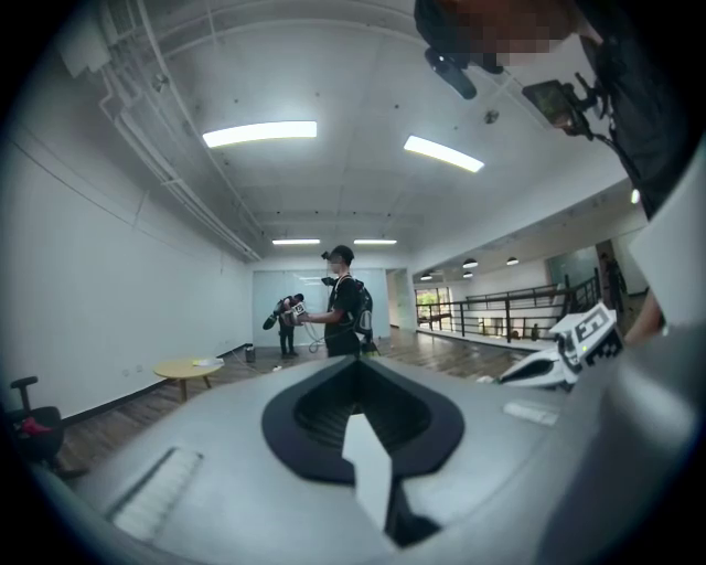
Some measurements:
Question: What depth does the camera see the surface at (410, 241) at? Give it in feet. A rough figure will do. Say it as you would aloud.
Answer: Eighteen feet

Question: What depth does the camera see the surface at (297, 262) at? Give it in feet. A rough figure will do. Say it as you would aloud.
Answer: Fifteen feet

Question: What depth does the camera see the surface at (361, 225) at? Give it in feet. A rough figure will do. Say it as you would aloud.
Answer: Fifteen feet

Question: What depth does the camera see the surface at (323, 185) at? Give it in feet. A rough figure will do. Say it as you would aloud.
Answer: Ten feet

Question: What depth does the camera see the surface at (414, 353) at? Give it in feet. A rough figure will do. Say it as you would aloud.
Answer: Ten feet

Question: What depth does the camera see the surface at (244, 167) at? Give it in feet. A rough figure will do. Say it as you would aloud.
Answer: Seven feet

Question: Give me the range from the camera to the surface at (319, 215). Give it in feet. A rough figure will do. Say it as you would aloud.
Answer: Thirteen feet

